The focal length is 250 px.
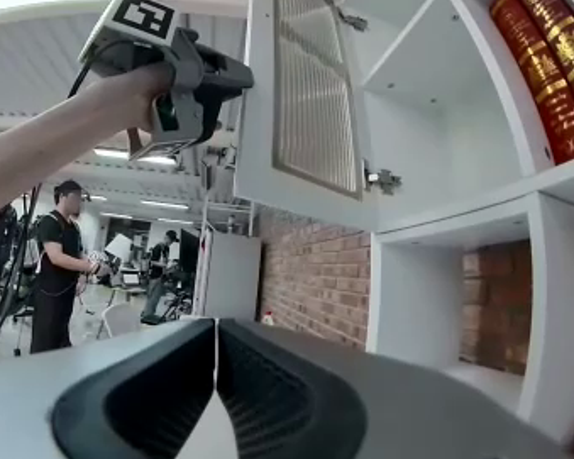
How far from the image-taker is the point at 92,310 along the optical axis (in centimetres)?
305.8

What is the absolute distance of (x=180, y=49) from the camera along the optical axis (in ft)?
0.595

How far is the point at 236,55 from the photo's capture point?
1.865m

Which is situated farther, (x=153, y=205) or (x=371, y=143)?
(x=153, y=205)

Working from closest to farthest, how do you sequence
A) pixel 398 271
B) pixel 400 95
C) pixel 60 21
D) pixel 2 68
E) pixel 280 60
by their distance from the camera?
pixel 280 60, pixel 398 271, pixel 400 95, pixel 60 21, pixel 2 68

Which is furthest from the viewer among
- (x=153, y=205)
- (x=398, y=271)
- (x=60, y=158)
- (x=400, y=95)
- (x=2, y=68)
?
(x=153, y=205)

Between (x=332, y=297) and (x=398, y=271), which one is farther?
(x=332, y=297)

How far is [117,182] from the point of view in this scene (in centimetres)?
384.5

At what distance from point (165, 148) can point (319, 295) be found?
1269 mm

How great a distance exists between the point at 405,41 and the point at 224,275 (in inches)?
88.65

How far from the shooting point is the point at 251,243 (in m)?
2.511

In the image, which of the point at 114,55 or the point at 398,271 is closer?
the point at 114,55

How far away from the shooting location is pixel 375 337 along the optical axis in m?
0.443

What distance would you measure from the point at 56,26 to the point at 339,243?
272.0 centimetres

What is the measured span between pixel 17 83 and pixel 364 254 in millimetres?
3892

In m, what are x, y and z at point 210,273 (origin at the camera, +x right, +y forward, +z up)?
(-0.691, 2.304, -0.422)

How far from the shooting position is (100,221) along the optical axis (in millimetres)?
3842

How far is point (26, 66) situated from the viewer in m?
1.445

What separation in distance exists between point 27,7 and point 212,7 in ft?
4.435

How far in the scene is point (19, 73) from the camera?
1494 mm

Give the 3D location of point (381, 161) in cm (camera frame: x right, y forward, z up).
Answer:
(18.9, 50.0, 12.7)

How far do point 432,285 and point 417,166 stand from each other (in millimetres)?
234

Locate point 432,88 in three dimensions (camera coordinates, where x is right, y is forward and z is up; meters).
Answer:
(0.341, 0.515, 0.296)
